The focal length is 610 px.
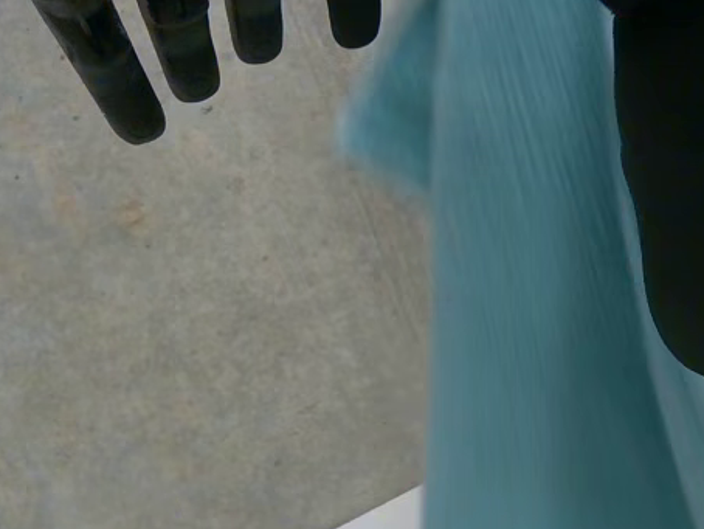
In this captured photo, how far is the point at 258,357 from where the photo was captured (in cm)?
67.5

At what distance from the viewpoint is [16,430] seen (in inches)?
24.38

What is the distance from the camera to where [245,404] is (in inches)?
26.48

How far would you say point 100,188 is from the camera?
636mm

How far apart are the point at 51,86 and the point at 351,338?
0.41 meters

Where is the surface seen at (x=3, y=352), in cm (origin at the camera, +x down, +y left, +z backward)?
(8.9, 34.8, -61.6)

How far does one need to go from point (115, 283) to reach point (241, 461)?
0.23 metres

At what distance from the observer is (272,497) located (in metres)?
0.68

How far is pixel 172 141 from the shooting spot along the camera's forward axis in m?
0.65

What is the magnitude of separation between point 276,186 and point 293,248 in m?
0.07

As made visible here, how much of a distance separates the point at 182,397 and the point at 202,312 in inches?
3.70

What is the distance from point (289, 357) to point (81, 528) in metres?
0.28

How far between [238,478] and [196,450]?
56 millimetres

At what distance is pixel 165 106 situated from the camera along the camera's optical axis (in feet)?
2.13

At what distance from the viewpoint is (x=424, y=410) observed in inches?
28.40

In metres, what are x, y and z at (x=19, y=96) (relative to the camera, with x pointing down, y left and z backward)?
(-0.167, 0.332, -0.619)

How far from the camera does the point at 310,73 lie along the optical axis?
2.253ft

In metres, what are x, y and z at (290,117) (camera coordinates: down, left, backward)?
(-0.163, 0.068, -0.682)
